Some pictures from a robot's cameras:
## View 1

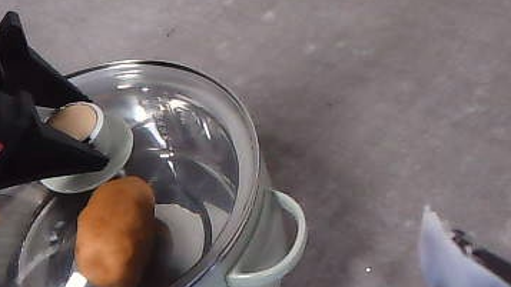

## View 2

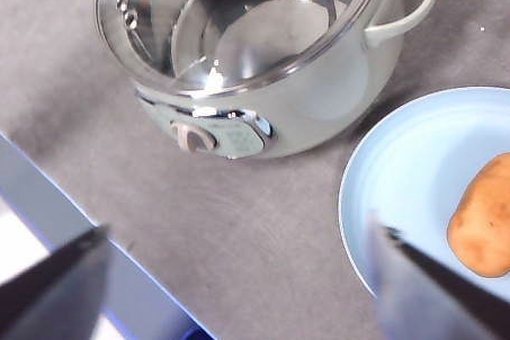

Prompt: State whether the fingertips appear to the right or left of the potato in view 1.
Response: right

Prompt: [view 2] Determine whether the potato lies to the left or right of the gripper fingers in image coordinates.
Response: right

